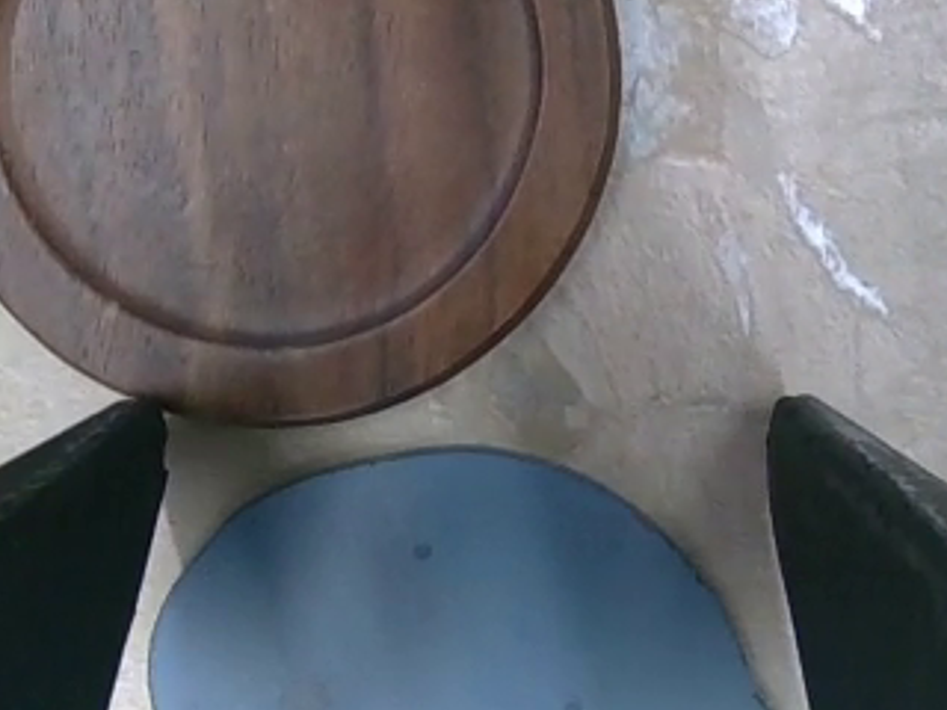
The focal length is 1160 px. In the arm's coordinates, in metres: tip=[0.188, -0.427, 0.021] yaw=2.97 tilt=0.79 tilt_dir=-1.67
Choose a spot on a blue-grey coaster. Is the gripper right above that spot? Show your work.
Blue-grey coaster: pixel (457, 699)
Spot straight below the gripper: (467, 420)
Error right in the picture: about -0.002 m
Error up in the picture: about -0.038 m
Picture right, in the arm's axes = (cos(yaw), sin(yaw)) = (cos(2.97), sin(2.97)) = (-0.985, 0.171)
Picture up, in the arm's axes = (-sin(yaw), cos(yaw)) = (-0.171, -0.985)
Move = error right * picture right + error up * picture up = -0.002 * (-0.985, 0.171) + (-0.038) * (-0.171, -0.985) = (0.008, 0.037) m
New position = tip + move = (0.188, -0.427) + (0.008, 0.037) = (0.196, -0.390) m
Length of the move = sqrt(0.008^2 + 0.037^2) = 0.038 m
Lined up (within 0.02 m)? 0.038 >= 0.02, so no
